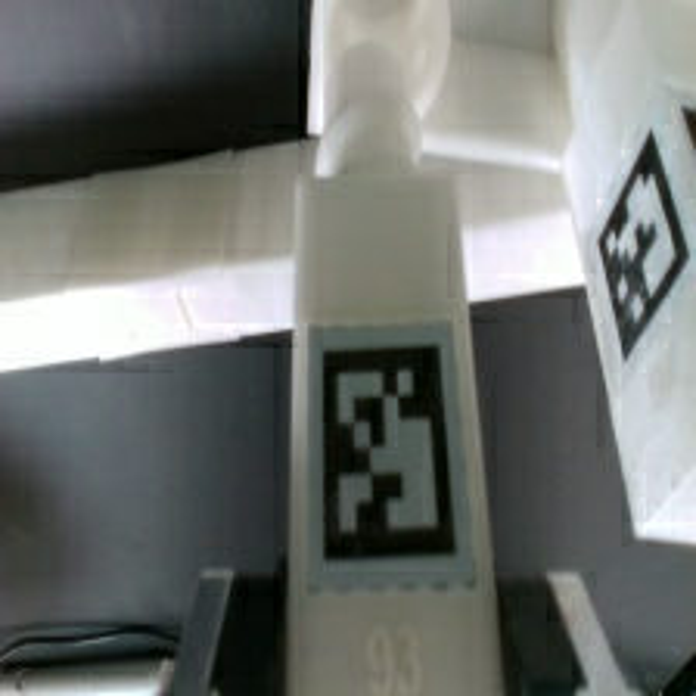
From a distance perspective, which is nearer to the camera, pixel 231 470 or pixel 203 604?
pixel 203 604

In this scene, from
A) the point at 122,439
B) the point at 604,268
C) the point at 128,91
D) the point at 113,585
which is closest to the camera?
the point at 604,268

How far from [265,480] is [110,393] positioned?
0.09m

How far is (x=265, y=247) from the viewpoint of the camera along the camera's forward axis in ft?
0.50

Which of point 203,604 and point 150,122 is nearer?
point 203,604

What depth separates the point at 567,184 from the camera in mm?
132

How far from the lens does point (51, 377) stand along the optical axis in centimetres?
23.3

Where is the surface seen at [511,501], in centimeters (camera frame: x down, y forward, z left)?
(5.4, 29.7, -9.6)

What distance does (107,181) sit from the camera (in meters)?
0.17

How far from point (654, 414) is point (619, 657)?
0.42 meters

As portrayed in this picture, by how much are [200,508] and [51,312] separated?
15.1 cm

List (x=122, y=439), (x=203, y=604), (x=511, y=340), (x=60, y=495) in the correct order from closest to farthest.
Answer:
(x=203, y=604) < (x=511, y=340) < (x=122, y=439) < (x=60, y=495)

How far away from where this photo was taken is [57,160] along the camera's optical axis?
0.560 feet

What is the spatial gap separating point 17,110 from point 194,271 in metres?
0.07

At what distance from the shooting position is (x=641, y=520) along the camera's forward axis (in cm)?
9.6

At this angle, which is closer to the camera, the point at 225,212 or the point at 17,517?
the point at 225,212

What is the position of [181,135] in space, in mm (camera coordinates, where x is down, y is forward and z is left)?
(-39, 167, 58)

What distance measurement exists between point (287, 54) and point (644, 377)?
110 mm

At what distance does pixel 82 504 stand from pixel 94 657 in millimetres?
173

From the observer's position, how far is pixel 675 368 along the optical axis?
9.2 centimetres

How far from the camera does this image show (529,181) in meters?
0.15

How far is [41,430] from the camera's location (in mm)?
255

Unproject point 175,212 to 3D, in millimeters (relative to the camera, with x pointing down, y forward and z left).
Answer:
(-24, 163, 59)
